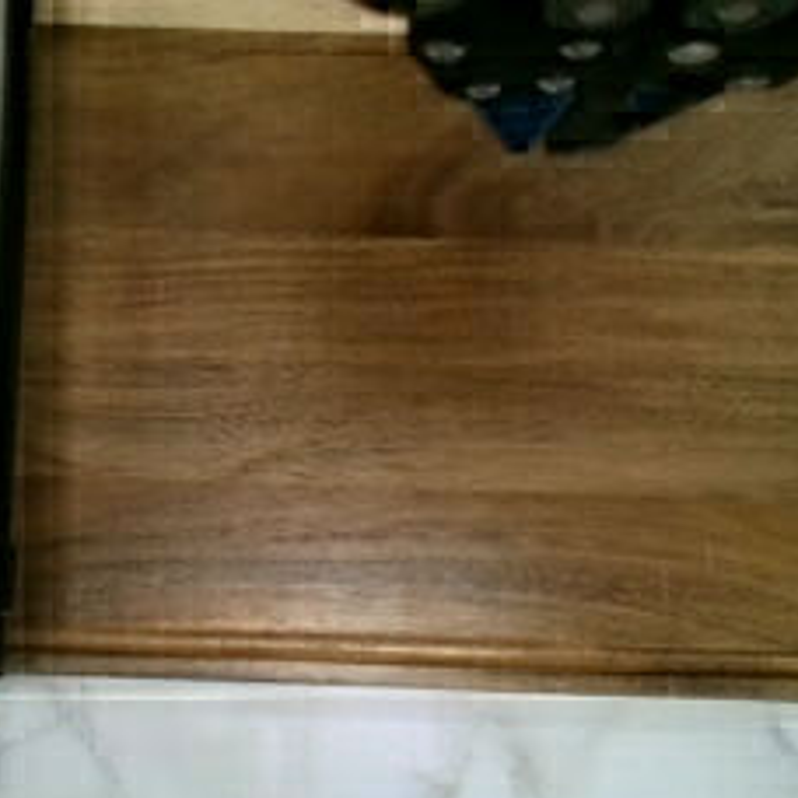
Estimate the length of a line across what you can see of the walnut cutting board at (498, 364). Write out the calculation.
True span ≈ 17.9 cm
Edges: (489, 689), (504, 160)
Apparent span = √((504 - 489)² + (689 - 160)²) = 529 px
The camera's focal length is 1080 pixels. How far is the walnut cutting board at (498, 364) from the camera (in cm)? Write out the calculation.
Distance = focal length · true span / apparent span = 1080 · 17.9 / 529 = 36.5 cm
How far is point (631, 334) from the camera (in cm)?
36.5
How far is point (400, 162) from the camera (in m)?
0.375
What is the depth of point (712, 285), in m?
0.366
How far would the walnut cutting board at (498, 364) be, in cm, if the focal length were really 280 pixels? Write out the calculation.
Distance = focal length · true span / apparent span = 280 · 17.9 / 529 = 9.5 cm
